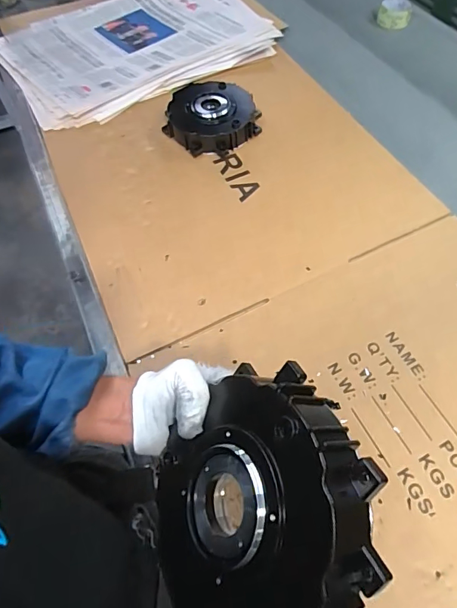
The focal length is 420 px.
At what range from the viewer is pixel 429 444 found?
526 mm

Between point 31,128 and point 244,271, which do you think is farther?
point 31,128

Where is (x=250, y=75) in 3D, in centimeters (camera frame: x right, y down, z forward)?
(5.3, -52.5, 89.8)

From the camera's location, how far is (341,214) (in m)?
0.71

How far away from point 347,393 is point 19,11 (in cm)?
128.1

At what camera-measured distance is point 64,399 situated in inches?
14.04

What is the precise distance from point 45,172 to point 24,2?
669mm

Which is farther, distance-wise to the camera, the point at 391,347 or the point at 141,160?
the point at 141,160

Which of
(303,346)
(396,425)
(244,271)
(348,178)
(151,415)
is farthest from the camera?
(348,178)

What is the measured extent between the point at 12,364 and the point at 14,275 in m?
1.31

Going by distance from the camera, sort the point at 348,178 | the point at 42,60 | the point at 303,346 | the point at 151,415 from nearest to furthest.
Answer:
the point at 151,415, the point at 303,346, the point at 348,178, the point at 42,60

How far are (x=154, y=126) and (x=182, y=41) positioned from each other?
1.097 ft

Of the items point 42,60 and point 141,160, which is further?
point 42,60

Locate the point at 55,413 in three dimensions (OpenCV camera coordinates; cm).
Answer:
(-13.6, 8.4, 35.6)

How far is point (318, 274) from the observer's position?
25.72 inches

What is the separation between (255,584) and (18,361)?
261 mm

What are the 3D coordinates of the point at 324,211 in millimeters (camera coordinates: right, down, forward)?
(172, -168, 714)

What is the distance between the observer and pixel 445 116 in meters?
0.85

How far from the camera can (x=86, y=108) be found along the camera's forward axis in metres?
0.83

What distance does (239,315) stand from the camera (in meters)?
0.62

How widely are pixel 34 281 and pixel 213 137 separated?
1.04 metres

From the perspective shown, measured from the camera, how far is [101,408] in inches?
14.98

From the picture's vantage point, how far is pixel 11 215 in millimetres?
1758
